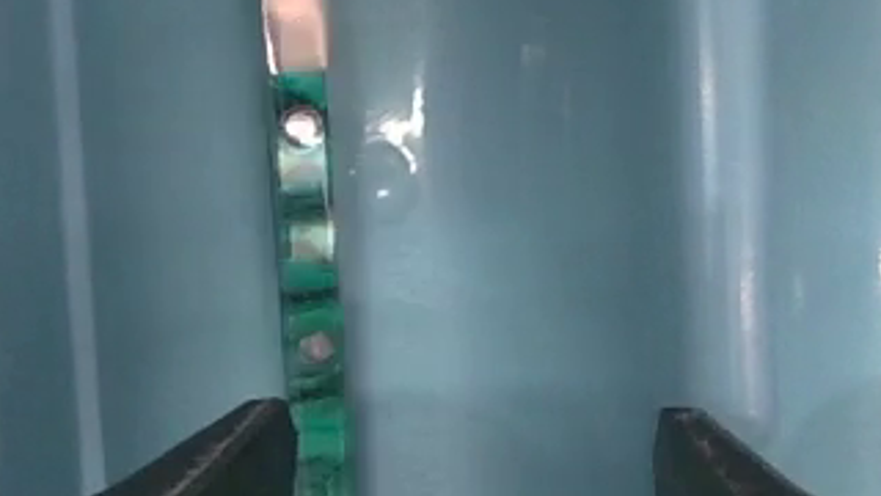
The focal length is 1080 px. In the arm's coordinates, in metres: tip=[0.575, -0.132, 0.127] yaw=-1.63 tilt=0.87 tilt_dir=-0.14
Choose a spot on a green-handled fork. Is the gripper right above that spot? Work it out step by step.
Green-handled fork: pixel (301, 260)
Going straight down, the gripper lands at: (445, 373)
Gap right in the image ≈ -0.030 m
Gap up in the image ≈ 0.024 m
Image right, in the arm's axes = (cos(yaw), sin(yaw)) = (cos(-1.63), sin(-1.63)) = (-0.059, -0.998)
Image up, in the arm's axes = (-sin(yaw), cos(yaw)) = (0.998, -0.059)
Move = gap right × image right + gap up × image up = -0.030 × (-0.059, -0.998) + 0.024 × (0.998, -0.059) = (0.026, 0.029) m
New position = tip + move = (0.575, -0.132) + (0.026, 0.029) = (0.601, -0.103) m
Length of the move = √(0.026² + 0.029²) = 0.039 m
Lined up (within 0.02 m)? 0.039 ≥ 0.02, so no
